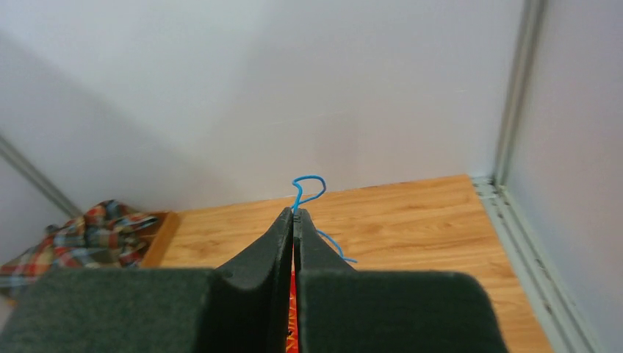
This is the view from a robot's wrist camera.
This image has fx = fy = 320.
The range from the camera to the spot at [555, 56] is 50.3 cm.
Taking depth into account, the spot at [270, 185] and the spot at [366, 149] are 27.3 cm apart.
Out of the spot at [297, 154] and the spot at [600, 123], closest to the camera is the spot at [600, 123].
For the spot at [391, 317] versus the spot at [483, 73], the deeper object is the spot at [483, 73].
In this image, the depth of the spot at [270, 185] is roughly 85.0 cm.
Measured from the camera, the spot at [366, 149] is 75.2 cm away.
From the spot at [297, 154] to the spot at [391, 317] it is 74.8 cm.
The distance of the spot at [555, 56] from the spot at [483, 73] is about 12.4 cm.
